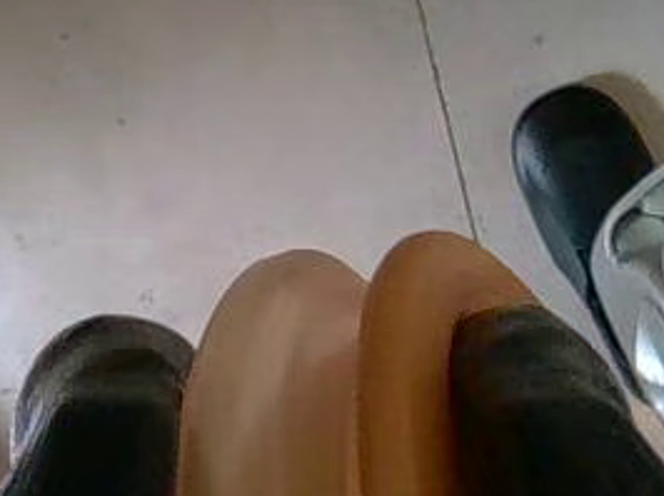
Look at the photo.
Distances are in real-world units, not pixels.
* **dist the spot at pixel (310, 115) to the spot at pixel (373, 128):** 1.5 inches.
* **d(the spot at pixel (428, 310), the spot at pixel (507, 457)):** 0.8 inches.
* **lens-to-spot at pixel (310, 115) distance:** 23.9 inches.
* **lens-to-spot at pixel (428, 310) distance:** 3.6 inches.
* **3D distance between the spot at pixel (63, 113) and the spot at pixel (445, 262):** 22.7 inches.
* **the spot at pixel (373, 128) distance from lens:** 23.7 inches.
